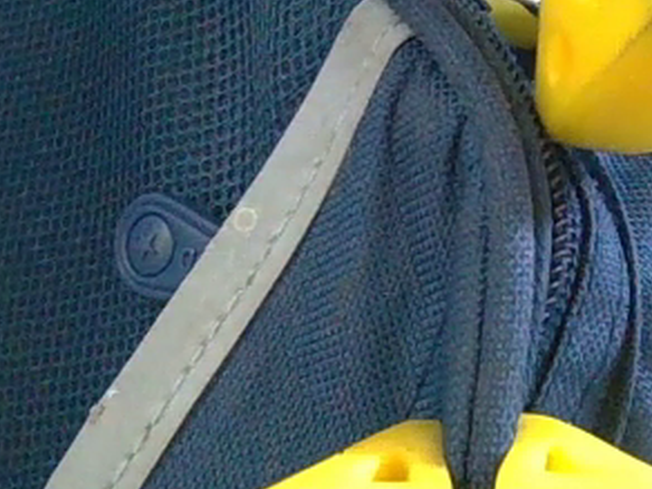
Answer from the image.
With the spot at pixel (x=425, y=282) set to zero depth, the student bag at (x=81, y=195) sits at 3.0 cm.
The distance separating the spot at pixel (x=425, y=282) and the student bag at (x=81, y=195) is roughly 5.4 cm.
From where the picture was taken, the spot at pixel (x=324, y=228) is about 10.5 cm away.
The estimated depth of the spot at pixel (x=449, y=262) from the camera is 9.2 cm.
